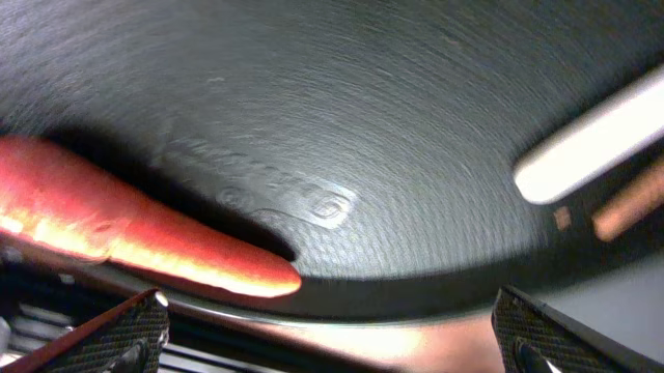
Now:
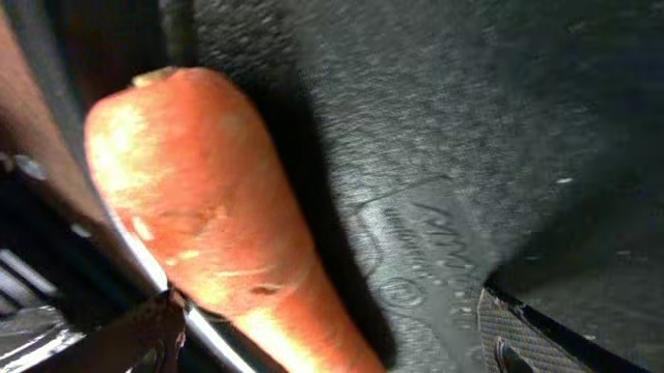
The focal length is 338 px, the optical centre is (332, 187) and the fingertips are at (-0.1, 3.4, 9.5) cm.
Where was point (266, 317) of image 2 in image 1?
[123, 244]
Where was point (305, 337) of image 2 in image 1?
[165, 248]
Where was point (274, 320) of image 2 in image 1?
[131, 244]
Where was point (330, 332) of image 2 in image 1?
[186, 239]
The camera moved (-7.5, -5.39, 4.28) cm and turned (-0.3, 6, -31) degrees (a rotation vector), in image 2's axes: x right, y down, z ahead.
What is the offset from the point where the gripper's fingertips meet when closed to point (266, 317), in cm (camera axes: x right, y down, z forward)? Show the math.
Match in image 1: (123, 244)
Lens distortion: small
Without the rotation = (123, 244) rotated by (0.3, -6, 31) degrees = (73, 112)
Disparity in y = 112 - 317 = -205 px
Pixels from centre = 112 - 187 = -75 px
Depth = (focal length · move down - pixels from centre · move ahead) / disparity = (338 · (-5.39) - (-75) · 4.28) / (-205) = (-1821.82 - (-321)) / (-205) = -1500.82 / (-205) = 7.3 cm
Right of the camera = (x - centre x) · depth / focal length = (266 - 332) · 7.3 / 338 = -1.4 cm
Down from the camera = (y - centre y) · depth / focal length = (317 - 187) · 7.3 / 338 = 2.8 cm
From the fingertips = (right, down, depth) - fingertips = (-1.4, 2.8, 7.3) - (-0.1, 3.4, 9.5) = (-1.3, -0.6, -2.2) cm
Between the fingers? maybe
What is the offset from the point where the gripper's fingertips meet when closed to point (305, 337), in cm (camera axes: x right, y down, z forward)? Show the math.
Match in image 1: (165, 248)
Lens distortion: small
Without the rotation = (165, 248) rotated by (0.3, -6, 31) degrees = (112, 140)
Disparity in y = 140 - 337 = -197 px
Pixels from centre = 140 - 187 = -47 px
Depth = (focal length · move down - pixels from centre · move ahead) / disparity = (338 · (-5.39) - (-47) · 4.28) / (-197) = (-1821.82 - (-201.16)) / (-197) = -1620.66 / (-197) = 8.2 cm
Right of the camera = (x - centre x) · depth / focal length = (305 - 332) · 8.2 / 338 = -0.7 cm
Down from the camera = (y - centre y) · depth / focal length = (337 - 187) · 8.2 / 338 = 3.6 cm
From the fingertips = (right, down, depth) - fingertips = (-0.7, 3.6, 8.2) - (-0.1, 3.4, 9.5) = (-0.6, 0.2, -1.3) cm
Between the fingers? yes
